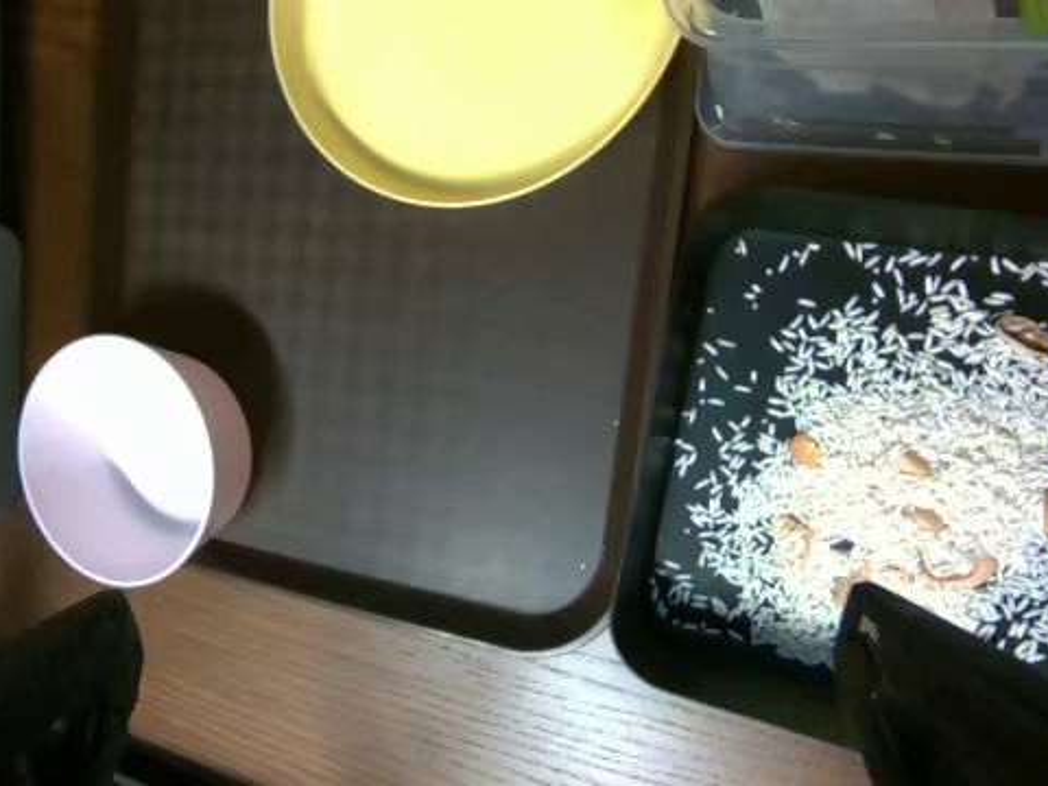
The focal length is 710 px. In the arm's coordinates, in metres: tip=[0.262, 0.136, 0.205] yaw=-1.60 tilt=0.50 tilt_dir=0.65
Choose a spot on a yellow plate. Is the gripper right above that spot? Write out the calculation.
Yellow plate: at (459, 97)
Spot straight below the gripper: (639, 456)
Gap right in the picture ≈ -0.080 m
Gap up in the picture ≈ 0.154 m
Picture right, in the arm's axes = (cos(yaw), sin(yaw)) = (cos(-1.60), sin(-1.60)) = (-0.029, -1.000)
Picture up, in the arm's axes = (-sin(yaw), cos(yaw)) = (1.000, -0.029)
Move = gap right · picture right + gap up · picture up = -0.080 · (-0.029, -1.000) + 0.154 · (1.000, -0.029) = (0.156, 0.076) m
Target = tip + move = (0.262, 0.136) + (0.156, 0.076) = (0.418, 0.212) m
Length of the move = √(0.156² + 0.076²) = 0.174 m
Lined up (within 0.02 m)? 0.174 ≥ 0.02, so no
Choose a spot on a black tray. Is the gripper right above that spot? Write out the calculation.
Black tray: at (424, 337)
Spot straight below the gripper: (639, 456)
Gap right in the picture ≈ -0.097 m
Gap up in the picture ≈ 0.049 m
Picture right, in the arm's axes = (cos(yaw), sin(yaw)) = (cos(-1.60), sin(-1.60)) = (-0.029, -1.000)
Picture up, in the arm's axes = (-sin(yaw), cos(yaw)) = (1.000, -0.029)
Move = gap right · picture right + gap up · picture up = -0.097 · (-0.029, -1.000) + 0.049 · (1.000, -0.029) = (0.052, 0.096) m
Target = tip + move = (0.262, 0.136) + (0.052, 0.096) = (0.314, 0.232) m
Length of the move = √(0.052² + 0.096²) = 0.109 m
Lined up (within 0.02 m)? 0.109 ≥ 0.02, so no
